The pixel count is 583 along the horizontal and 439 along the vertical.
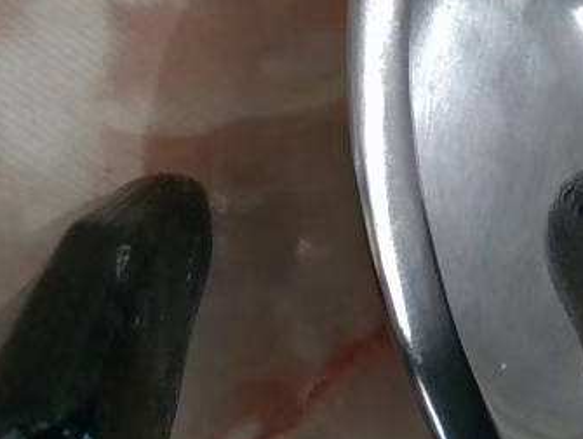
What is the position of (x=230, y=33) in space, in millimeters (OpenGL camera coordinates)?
(-10, 30, -114)

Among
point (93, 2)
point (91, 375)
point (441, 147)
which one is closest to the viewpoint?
point (91, 375)

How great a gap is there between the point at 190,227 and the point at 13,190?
1.20 inches

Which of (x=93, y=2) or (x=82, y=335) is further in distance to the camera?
(x=93, y=2)

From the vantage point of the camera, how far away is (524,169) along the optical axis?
14.4cm

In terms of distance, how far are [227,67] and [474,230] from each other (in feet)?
0.19

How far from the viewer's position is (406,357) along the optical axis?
0.08 m

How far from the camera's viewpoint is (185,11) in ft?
0.37

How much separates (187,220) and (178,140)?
1.20 inches

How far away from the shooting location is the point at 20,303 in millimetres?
70

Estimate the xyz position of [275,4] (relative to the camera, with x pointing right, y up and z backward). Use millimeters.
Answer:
(-3, 36, -117)

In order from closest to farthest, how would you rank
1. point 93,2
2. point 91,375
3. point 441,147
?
point 91,375 < point 93,2 < point 441,147

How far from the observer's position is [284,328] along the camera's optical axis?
0.12 meters

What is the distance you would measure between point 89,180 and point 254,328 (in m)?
0.03

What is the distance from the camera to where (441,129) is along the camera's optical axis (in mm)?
134

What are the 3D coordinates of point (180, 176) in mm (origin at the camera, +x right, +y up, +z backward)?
(-14, 5, -89)

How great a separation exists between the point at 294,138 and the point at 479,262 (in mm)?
46

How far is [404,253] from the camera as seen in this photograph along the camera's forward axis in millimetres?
79

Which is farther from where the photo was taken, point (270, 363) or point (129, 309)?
point (270, 363)

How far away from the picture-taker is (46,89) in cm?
10.3

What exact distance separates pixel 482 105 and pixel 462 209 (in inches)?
0.86

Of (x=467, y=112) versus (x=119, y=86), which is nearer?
(x=119, y=86)

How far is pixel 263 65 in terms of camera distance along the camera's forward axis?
116 mm
